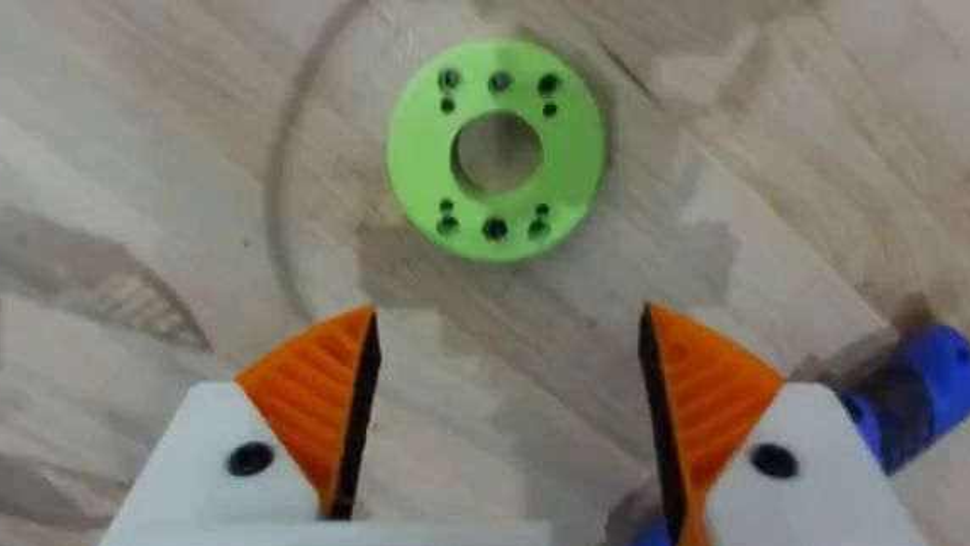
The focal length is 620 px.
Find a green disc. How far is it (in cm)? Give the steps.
Position in the image: (494, 75)
Endpoints: (496, 41), (496, 260)
Span in the image = 260 - 41 = 219 px
Actual span ≈ 8.6 cm
Distance = focal length × actual span / span in the image = 620 × 8.6 / 219 = 24.3 cm
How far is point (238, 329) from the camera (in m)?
0.300
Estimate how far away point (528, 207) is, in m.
0.258
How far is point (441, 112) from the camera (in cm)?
24.1
